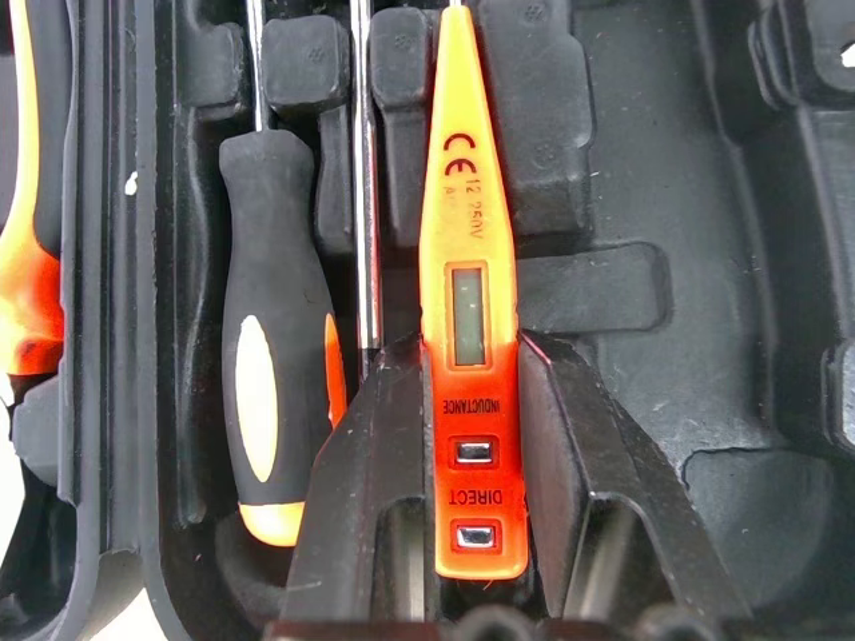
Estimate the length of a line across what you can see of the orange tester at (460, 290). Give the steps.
Physical size ≈ 1.6 cm
Opposite edges: (420, 293), (515, 288)
Size in the image = sqrt((515 - 420)^2 + (293 - 288)^2) = 95 px
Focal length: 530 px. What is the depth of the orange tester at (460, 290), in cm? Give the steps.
Depth = focal length * physical size / size in the image = 530 * 1.6 / 95 = 8.9 cm
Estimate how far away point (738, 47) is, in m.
0.103
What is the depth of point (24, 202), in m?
0.108
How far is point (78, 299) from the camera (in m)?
0.102
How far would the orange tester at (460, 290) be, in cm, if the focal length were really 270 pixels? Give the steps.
Depth = focal length * physical size / size in the image = 270 * 1.6 / 95 = 4.5 cm
